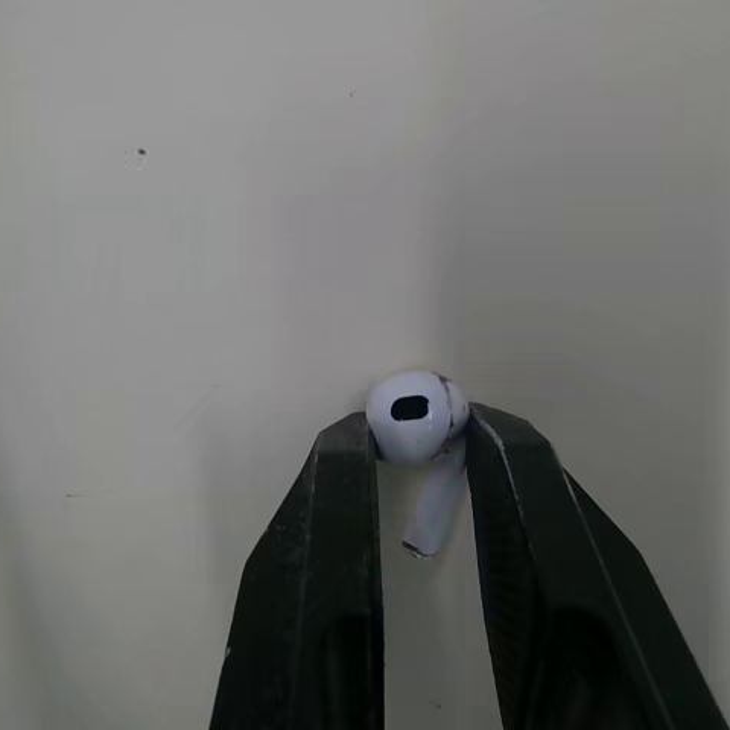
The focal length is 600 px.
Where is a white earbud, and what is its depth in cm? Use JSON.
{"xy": [417, 411], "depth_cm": 9.2}
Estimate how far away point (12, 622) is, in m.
0.11
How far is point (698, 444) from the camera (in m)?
0.10
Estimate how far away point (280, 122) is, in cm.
9.4
